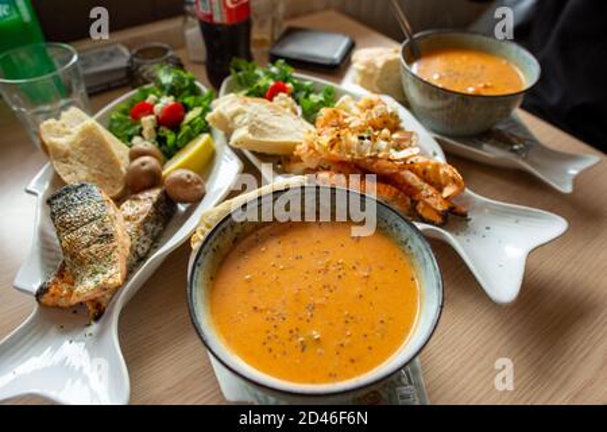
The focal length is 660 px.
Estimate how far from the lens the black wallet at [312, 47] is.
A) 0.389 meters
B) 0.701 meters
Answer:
B
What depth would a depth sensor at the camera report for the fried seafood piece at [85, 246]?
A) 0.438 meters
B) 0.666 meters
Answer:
A
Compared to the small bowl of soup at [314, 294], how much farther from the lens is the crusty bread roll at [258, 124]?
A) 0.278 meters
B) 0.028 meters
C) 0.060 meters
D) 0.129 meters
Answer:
D
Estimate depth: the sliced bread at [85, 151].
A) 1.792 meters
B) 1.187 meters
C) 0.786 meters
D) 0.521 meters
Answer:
D
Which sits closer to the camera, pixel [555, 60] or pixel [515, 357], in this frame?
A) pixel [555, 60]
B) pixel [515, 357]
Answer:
B
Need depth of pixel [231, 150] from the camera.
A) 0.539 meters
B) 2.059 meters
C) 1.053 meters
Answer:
A
